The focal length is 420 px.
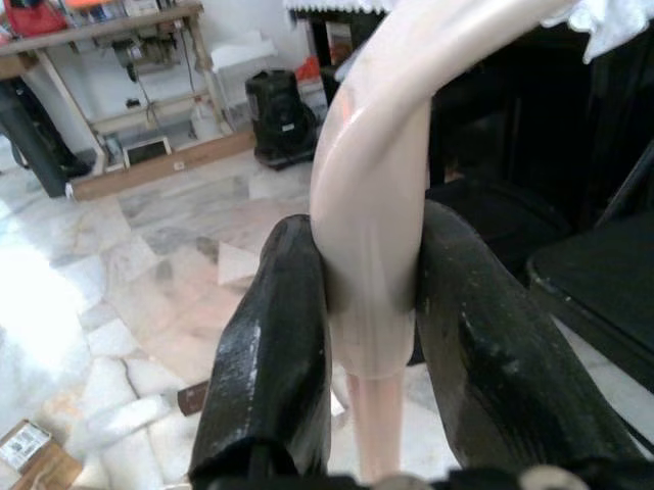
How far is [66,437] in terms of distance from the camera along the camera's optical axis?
95.7cm

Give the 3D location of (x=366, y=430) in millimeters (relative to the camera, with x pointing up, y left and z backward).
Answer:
(-60, -12, -128)

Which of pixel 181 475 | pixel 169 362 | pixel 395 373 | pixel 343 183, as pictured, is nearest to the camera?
pixel 343 183

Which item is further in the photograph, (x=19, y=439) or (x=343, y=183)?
(x=19, y=439)

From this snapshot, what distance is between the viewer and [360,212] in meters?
0.07

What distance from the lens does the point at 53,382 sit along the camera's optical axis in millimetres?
1104

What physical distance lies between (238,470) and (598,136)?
1059 mm

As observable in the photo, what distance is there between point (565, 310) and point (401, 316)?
55.3 cm

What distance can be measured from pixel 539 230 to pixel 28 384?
135.7cm

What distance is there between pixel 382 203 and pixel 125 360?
124.0cm

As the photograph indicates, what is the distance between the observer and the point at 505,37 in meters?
0.07

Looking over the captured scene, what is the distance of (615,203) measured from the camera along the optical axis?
68.0cm

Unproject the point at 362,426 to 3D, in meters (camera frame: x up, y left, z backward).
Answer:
(-0.059, -0.011, -0.129)

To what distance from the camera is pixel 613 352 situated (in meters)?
0.49

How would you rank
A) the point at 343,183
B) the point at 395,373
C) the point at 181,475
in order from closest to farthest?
1. the point at 343,183
2. the point at 395,373
3. the point at 181,475

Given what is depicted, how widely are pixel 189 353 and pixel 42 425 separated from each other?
36.4 cm

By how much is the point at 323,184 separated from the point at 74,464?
43.15 inches

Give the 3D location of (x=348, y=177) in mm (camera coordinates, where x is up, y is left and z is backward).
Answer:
(9, -3, -65)

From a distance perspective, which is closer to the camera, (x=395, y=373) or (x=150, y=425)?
(x=395, y=373)

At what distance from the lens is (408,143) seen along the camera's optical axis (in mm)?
62

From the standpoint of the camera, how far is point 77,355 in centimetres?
116.7

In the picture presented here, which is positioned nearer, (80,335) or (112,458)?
(112,458)

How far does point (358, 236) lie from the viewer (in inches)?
2.82
